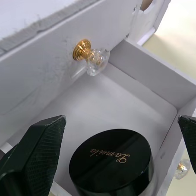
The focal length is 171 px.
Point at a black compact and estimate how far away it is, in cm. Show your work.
Location: (111, 166)
Edge pixels: (71, 179), (151, 156)
Apparent size = √((151 - 71)² + (179 - 156)²) = 83 px
Physical size ≈ 4.3 cm
Depth = focal length × physical size / apparent size = 171 × 4.3 / 83 = 8.9 cm
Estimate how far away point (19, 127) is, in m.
0.094
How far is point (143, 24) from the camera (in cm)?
19.9
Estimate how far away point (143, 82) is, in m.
0.184
